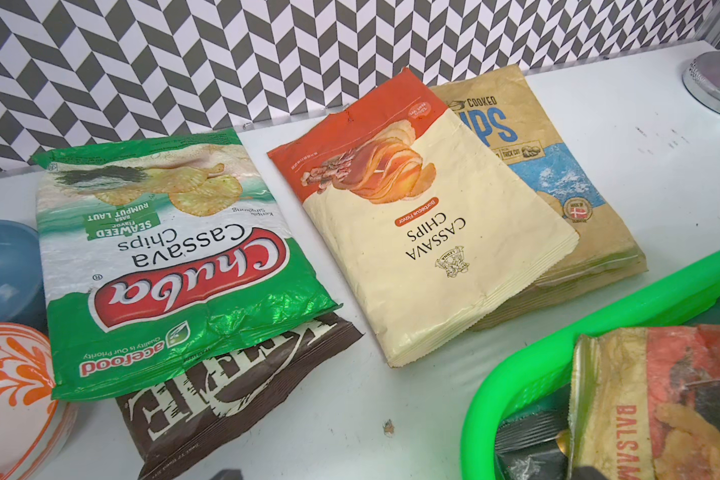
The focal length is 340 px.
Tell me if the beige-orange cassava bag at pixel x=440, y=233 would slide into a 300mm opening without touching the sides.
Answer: yes
